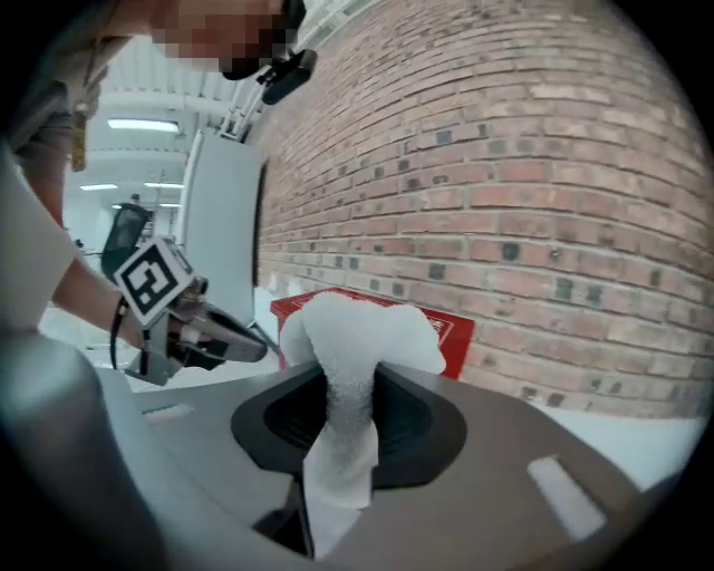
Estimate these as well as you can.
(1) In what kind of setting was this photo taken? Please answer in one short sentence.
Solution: The photo was taken indoors, in a room with a brick wall and ceiling lights.
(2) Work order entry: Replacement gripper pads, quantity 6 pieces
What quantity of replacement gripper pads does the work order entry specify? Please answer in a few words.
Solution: 6 pieces
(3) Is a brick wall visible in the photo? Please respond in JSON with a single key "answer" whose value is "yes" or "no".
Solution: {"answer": "yes"}
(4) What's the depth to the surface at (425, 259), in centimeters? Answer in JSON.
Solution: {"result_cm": 40.5}
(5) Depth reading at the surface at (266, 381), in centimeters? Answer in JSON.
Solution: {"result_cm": 6.7}
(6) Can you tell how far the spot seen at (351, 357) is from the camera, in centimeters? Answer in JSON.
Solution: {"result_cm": 8.3}
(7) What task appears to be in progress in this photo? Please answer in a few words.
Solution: Gripping a soft white item
